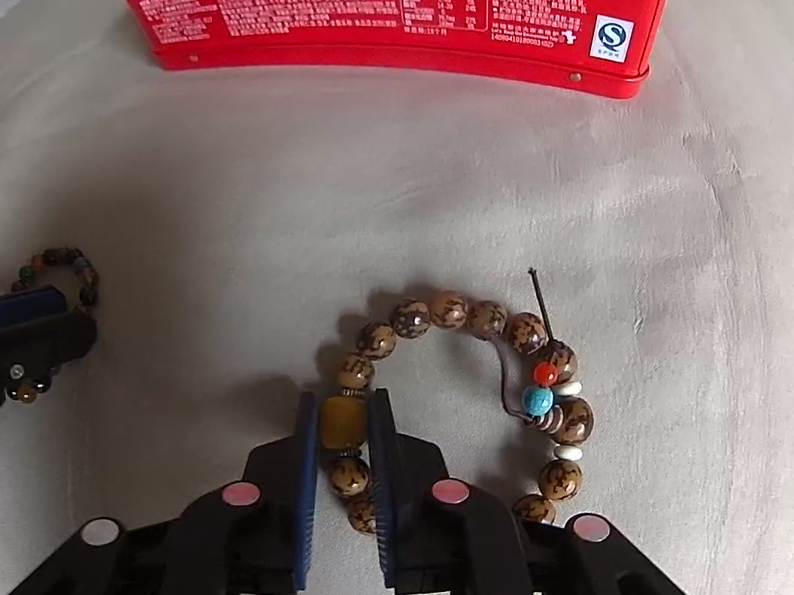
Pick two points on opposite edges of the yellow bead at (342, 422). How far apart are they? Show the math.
True size ≈ 1.5 cm
Edges: (342, 395), (342, 450)
Size in pixels = 450 - 395 = 55 px
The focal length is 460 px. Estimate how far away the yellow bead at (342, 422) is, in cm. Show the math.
Depth = focal length × true size / size in pixels = 460 × 1.5 / 55 = 12.5 cm
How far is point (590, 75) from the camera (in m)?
0.15
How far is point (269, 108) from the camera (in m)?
0.18
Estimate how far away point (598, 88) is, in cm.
15.7
